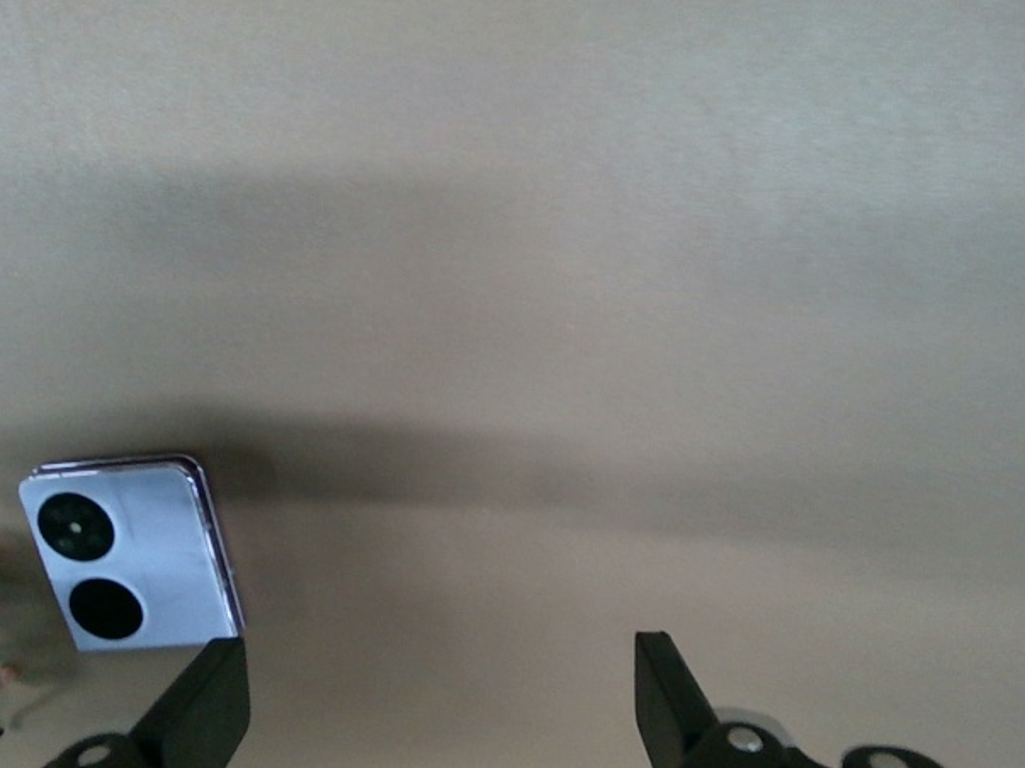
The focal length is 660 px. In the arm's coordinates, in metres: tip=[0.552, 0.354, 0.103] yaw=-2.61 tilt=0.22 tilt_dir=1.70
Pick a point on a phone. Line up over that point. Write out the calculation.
Phone: pixel (124, 529)
Where the gripper would land: (477, 474)
Offset right in the image ≈ -0.138 m
Offset up in the image ≈ -0.018 m
Image right, in the arm's axes = (cos(yaw), sin(yaw)) = (cos(-2.61), sin(-2.61)) = (-0.862, -0.507)
Image up, in the arm's axes = (-sin(yaw), cos(yaw)) = (0.507, -0.862)
Move = offset right × image right + offset up × image up = -0.138 × (-0.862, -0.507) + (-0.018) × (0.507, -0.862) = (0.110, 0.085) m
Target = tip + move = (0.552, 0.354) + (0.110, 0.085) = (0.662, 0.439) m
Length of the move = √(0.110² + 0.085²) = 0.139 m
Lined up to begin with (within 0.02 m)? 0.139 ≥ 0.02, so no
